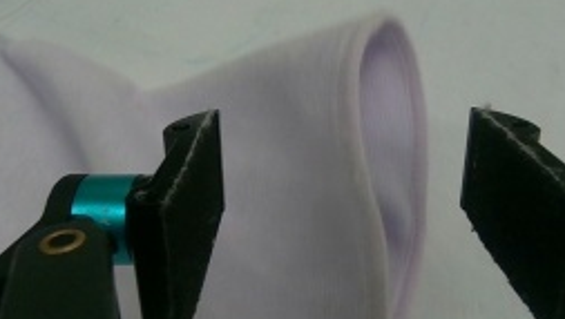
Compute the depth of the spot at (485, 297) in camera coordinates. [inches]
6.2 inches
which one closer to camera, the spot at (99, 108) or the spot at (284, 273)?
the spot at (284, 273)
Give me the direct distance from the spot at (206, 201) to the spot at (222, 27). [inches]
6.6 inches
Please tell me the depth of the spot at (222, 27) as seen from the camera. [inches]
9.5 inches
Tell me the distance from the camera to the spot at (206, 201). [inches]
3.6 inches
